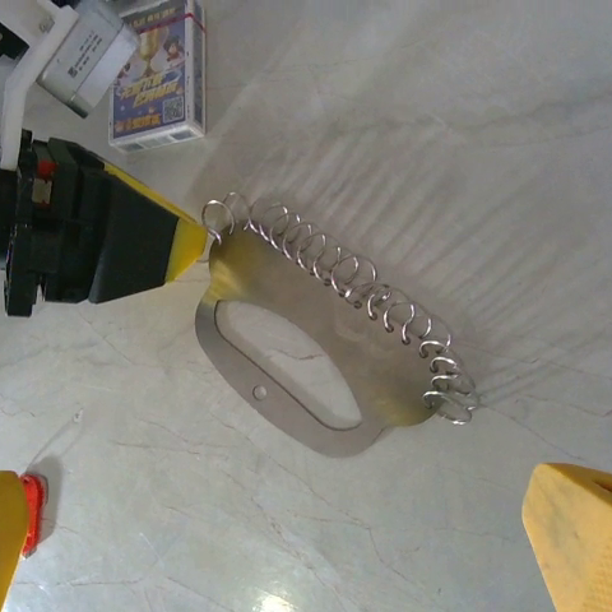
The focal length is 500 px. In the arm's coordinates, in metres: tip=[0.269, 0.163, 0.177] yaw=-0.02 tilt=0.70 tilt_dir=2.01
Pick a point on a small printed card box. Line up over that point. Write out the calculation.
Small printed card box: at (160, 77)
Spot straight below the gripper: (390, 429)
Error right in the picture: about -0.124 m
Error up in the picture: about 0.207 m
Picture right, in the arm's axes = (cos(yaw), sin(yaw)) = (cos(-0.02), sin(-0.02)) = (1.000, -0.020)
Picture up, in the arm's axes = (-sin(yaw), cos(yaw)) = (0.020, 1.000)
Move = error right * picture right + error up * picture up = -0.124 * (1.000, -0.020) + 0.207 * (0.020, 1.000) = (-0.120, 0.209) m
Goal = tip + move = (0.269, 0.163) + (-0.120, 0.209) = (0.149, 0.372) m
Distance to move = sqrt((-0.120)^2 + 0.209^2) = 0.241 m
Already lined up (within 0.02 m)? 0.241 >= 0.02, so no
